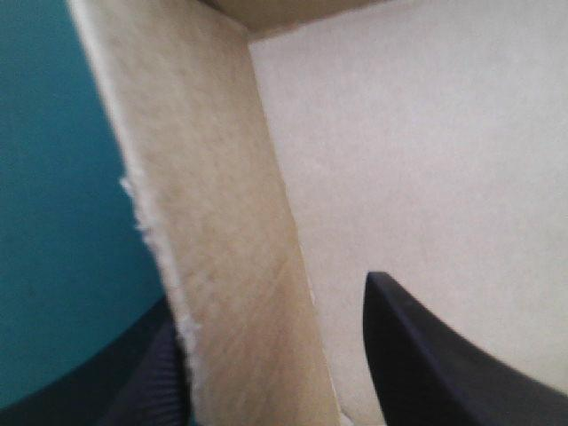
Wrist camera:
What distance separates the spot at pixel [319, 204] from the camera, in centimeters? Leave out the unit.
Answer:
20.4
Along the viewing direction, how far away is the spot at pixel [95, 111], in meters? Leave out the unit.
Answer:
0.205
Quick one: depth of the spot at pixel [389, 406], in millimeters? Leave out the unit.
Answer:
98
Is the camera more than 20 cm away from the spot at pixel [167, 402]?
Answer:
no
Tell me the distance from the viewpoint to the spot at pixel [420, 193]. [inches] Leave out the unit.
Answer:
7.8
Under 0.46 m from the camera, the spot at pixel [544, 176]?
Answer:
yes
